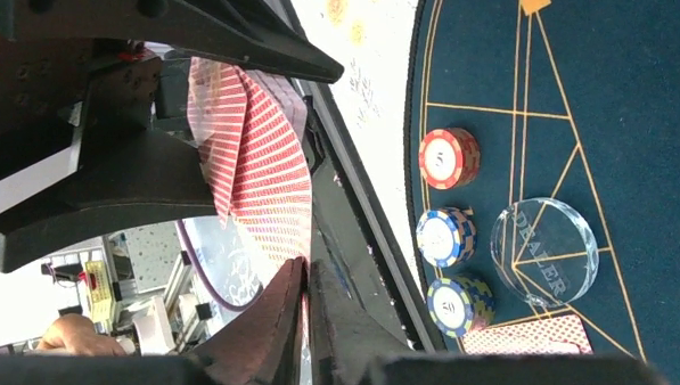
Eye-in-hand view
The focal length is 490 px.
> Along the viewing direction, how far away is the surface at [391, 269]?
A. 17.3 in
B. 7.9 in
A
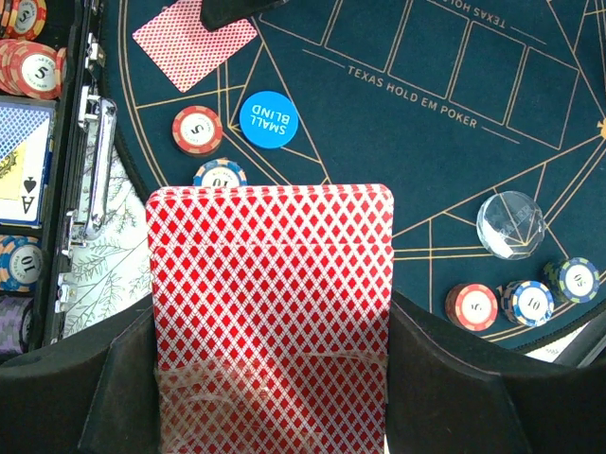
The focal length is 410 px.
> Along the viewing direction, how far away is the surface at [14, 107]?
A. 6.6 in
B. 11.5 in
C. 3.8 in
B
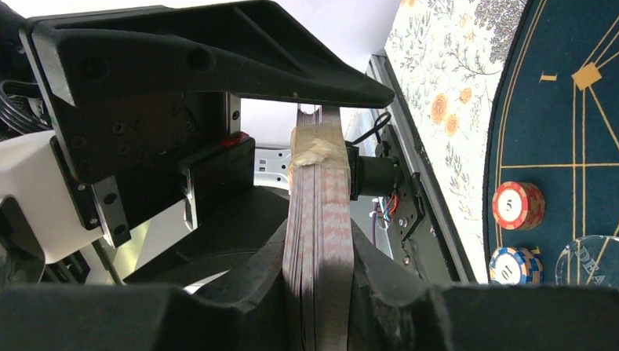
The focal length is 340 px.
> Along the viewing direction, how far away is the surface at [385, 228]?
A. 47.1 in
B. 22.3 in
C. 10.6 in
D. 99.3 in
B
